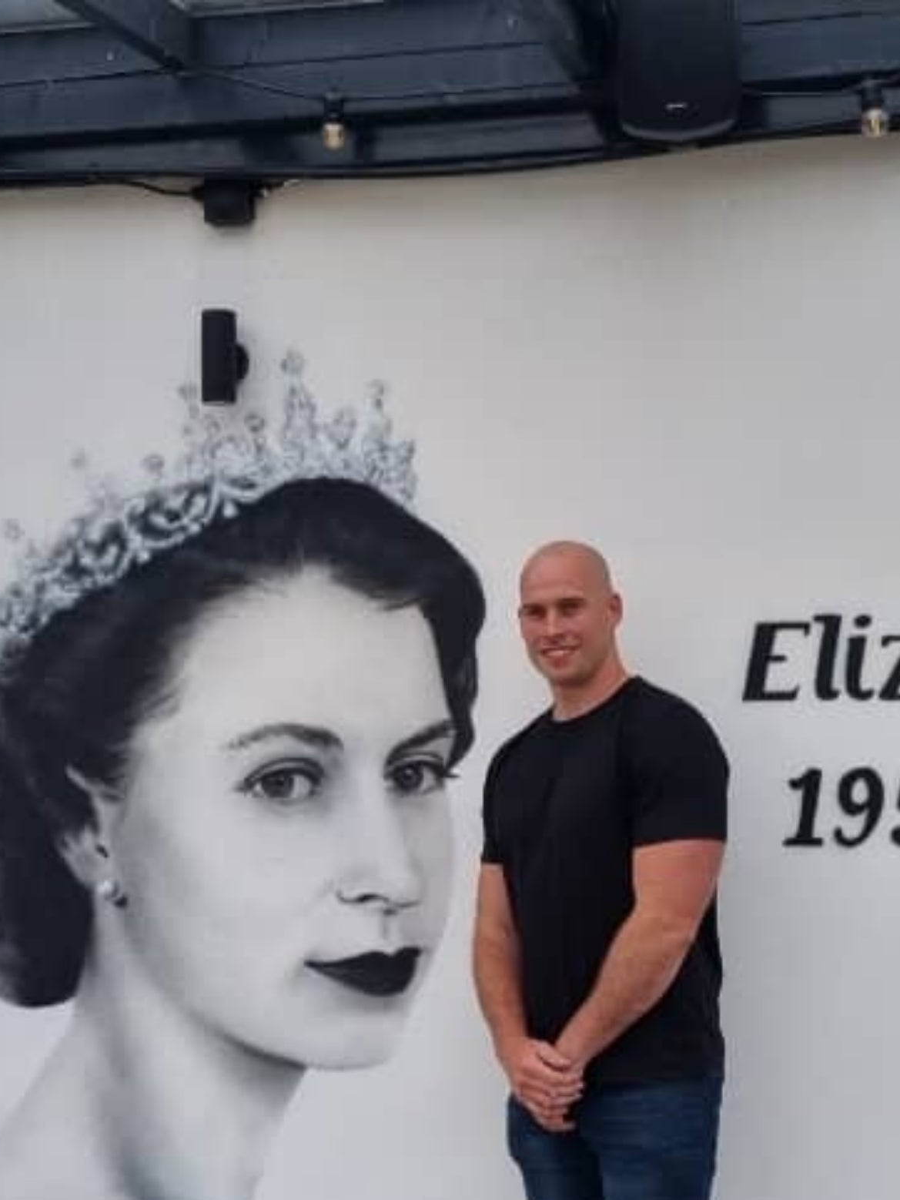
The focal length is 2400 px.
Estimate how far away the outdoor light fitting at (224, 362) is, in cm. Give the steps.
Edge pixels: (224, 308), (224, 405)
Actual size ≈ 17.4 cm
Size in pixels = 405 - 308 = 97 px
Distance from the camera = focal length × actual size / size in pixels = 2400 × 17.4 / 97 = 430.5 cm
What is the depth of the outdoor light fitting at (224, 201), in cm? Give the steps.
Edge pixels: (193, 196), (263, 196)
Actual size ≈ 12.6 cm
Size in pixels = 263 - 193 = 70 px
Distance from the camera = focal length × actual size / size in pixels = 2400 × 12.6 / 70 = 432.0 cm
